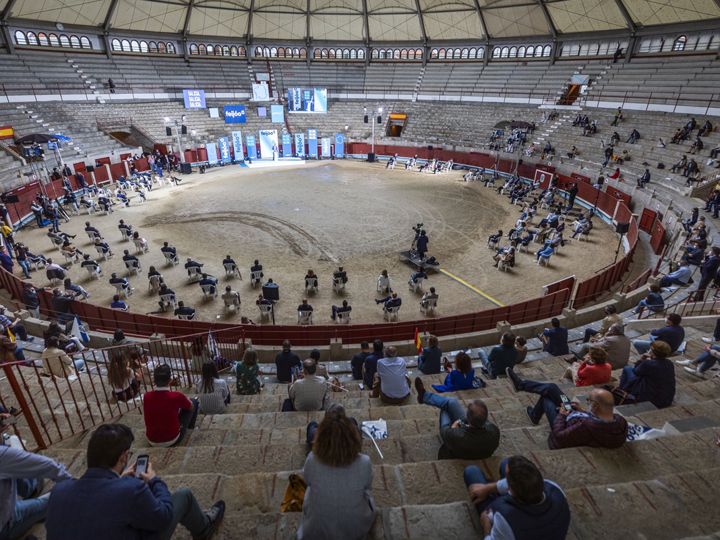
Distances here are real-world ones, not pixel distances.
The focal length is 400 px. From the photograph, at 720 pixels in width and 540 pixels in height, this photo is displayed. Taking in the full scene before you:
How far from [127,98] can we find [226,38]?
48.6 ft

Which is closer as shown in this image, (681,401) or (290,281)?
(681,401)

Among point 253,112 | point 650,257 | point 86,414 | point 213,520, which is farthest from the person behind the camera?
point 253,112

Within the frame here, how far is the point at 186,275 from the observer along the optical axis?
622 inches

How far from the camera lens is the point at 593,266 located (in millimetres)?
17414

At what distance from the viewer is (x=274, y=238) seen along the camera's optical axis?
19.4 meters

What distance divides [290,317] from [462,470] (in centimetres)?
940

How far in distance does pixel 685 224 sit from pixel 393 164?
25.4 m

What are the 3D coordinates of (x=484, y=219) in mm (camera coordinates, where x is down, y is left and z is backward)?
(-2882, -6981, -23014)

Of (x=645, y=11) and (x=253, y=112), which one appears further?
(x=253, y=112)

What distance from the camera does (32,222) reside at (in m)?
21.4

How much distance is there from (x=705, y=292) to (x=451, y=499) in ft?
39.7

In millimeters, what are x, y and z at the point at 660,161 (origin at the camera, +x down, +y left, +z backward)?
(-6839, -18767, -26142)

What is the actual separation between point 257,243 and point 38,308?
29.7 feet

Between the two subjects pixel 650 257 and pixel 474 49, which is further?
pixel 474 49

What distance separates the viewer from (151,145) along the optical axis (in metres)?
35.8

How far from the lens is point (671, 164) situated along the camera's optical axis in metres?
25.3

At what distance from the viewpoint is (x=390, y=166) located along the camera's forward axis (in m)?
38.0

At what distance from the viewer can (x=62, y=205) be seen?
23.0m

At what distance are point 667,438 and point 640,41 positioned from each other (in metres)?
44.7

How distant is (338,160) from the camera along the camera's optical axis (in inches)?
1653

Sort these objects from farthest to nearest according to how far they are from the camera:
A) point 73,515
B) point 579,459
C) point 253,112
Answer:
point 253,112, point 579,459, point 73,515

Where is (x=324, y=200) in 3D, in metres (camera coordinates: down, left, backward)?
(-4.56, 2.40, -25.88)
